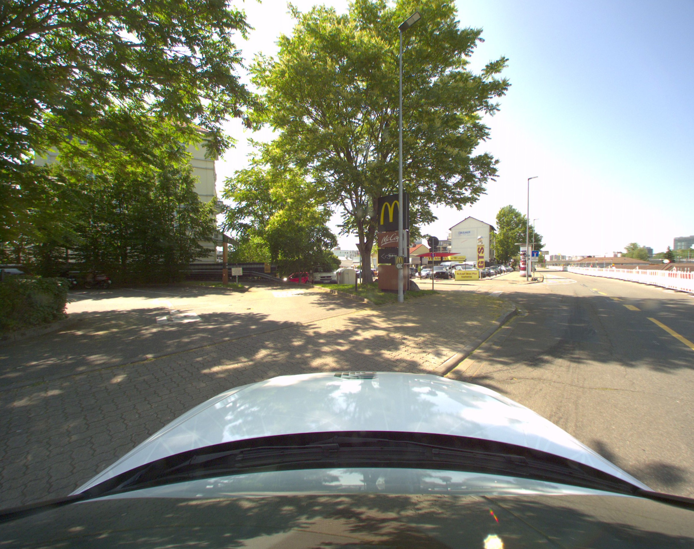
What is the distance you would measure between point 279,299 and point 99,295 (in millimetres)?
9161

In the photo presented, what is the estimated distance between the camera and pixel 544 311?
8813 mm

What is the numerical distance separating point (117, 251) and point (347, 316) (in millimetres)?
17786

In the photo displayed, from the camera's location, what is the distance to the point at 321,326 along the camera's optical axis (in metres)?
5.98

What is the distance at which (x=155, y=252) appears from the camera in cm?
1688

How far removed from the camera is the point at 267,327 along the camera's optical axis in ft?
19.0

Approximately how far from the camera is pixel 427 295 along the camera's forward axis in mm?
12022

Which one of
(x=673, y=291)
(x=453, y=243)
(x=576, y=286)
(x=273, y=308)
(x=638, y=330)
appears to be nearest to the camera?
(x=638, y=330)

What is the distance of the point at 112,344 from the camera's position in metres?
4.47

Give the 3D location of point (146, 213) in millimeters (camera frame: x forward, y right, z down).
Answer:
(15776, -12479, -3556)

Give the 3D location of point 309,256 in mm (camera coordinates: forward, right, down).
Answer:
(18803, -3066, -1176)

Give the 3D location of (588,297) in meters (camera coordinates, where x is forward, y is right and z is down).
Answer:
(12.03, 10.97, 1.13)

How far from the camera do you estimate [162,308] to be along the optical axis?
8.93 meters

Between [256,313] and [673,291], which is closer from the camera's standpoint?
[256,313]

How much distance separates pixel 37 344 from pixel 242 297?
728cm

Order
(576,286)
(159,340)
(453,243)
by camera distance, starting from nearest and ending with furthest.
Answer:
(159,340)
(576,286)
(453,243)

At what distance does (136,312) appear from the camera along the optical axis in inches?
319

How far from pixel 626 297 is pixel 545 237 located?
67.6 m

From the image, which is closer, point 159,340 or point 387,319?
point 159,340

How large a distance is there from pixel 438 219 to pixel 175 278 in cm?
1744

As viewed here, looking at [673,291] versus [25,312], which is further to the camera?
[673,291]

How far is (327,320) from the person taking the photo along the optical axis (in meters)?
6.69

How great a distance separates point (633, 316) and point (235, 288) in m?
16.5
